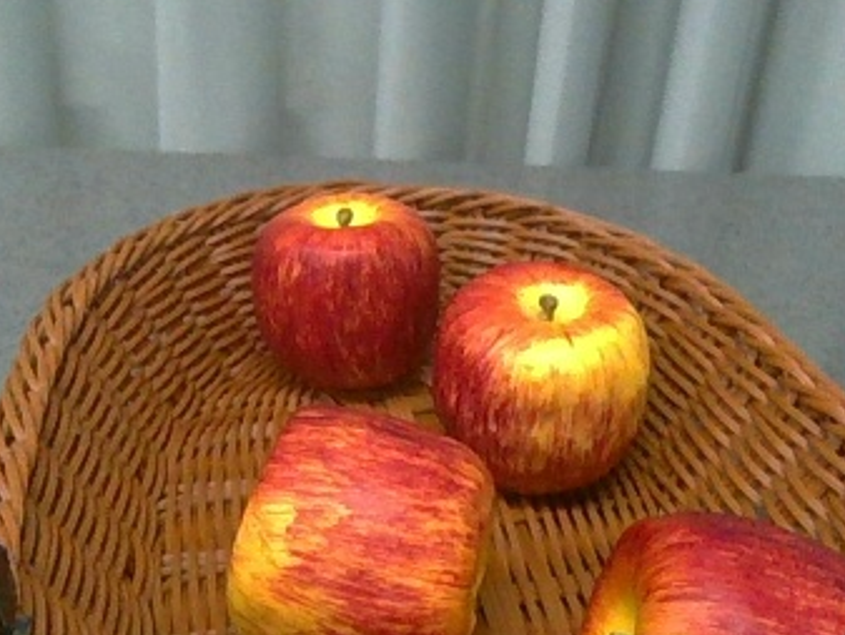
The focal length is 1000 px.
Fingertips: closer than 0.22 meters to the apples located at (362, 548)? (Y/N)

Y.

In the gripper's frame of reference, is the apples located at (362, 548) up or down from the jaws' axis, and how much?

Down 0.082 meters.

